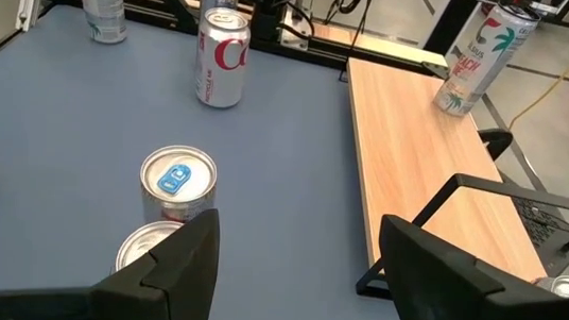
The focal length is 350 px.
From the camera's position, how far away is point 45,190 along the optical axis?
1.130 ft

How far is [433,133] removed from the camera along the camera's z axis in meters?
0.500

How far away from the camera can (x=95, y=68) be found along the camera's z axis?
50.1 centimetres

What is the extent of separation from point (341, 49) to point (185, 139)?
0.390 metres

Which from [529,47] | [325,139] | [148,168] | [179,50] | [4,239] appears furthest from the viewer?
[529,47]

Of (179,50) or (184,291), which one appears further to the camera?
(179,50)

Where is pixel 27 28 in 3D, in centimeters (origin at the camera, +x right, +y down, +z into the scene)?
(-40.4, -20.7, 52.6)

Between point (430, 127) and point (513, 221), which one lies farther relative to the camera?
point (430, 127)

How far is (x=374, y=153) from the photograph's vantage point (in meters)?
0.441

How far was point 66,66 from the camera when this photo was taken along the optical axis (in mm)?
488

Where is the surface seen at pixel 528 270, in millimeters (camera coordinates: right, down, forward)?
(249, 113, 355)

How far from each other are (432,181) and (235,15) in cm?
32.3

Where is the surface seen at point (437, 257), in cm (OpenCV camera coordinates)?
(3.3, 2.1, 7.5)

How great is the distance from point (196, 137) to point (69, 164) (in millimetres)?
151

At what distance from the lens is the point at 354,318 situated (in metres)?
0.324

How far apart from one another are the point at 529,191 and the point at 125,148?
399mm

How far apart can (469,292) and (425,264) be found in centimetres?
1.5

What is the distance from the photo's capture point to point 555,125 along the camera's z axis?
8.428ft

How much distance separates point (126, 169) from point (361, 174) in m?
0.274

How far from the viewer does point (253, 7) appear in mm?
612

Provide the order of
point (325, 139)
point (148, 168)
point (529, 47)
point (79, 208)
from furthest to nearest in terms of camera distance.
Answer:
point (529, 47) > point (325, 139) > point (79, 208) > point (148, 168)

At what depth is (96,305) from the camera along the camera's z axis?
0.129 ft

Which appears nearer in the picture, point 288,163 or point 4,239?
point 4,239
